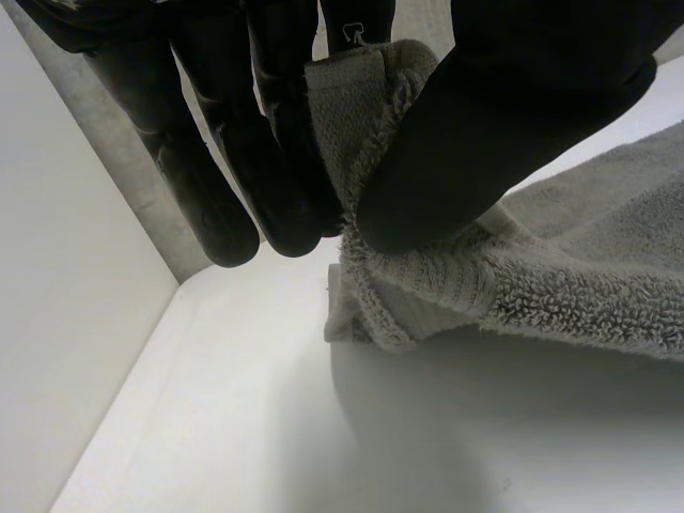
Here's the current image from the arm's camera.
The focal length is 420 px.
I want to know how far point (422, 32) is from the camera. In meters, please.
0.64

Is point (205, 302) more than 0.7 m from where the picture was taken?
no

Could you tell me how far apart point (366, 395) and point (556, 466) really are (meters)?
0.12

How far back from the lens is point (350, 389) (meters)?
0.29

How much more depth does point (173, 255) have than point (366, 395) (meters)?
0.43

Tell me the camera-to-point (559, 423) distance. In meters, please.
0.20

